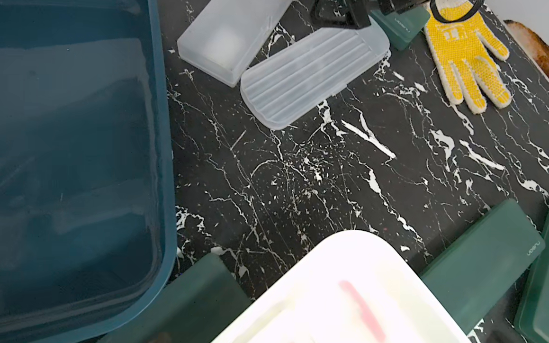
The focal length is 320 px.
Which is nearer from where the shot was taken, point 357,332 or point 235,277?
point 357,332

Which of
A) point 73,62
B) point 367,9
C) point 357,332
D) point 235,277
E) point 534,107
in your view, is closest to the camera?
point 367,9

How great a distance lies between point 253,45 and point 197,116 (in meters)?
0.097

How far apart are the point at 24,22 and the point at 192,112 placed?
189mm

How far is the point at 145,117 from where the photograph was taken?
1.189 ft

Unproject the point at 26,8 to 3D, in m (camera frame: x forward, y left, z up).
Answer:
(0.388, 0.256, 0.162)

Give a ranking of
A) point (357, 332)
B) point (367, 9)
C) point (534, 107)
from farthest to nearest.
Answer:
point (534, 107), point (357, 332), point (367, 9)

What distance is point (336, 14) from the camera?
287mm

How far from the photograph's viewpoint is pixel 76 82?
14.47 inches

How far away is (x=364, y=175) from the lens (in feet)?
1.211

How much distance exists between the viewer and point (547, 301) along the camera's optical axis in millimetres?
314

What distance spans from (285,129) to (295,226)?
10.8 cm

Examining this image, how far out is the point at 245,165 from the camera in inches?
14.11

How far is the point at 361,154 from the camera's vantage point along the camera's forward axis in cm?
37.8

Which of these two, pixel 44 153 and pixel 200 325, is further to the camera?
pixel 44 153

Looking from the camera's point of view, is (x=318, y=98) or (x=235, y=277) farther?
(x=318, y=98)

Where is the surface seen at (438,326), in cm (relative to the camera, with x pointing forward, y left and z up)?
(26.2, -14.6, -12.9)

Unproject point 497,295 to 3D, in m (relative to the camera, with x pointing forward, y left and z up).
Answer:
(0.313, -0.245, -0.129)

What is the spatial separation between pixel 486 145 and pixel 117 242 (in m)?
0.455

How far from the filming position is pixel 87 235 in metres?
0.319

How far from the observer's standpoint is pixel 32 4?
1.277ft

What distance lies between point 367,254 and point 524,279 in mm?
240

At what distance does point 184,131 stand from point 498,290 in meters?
0.381
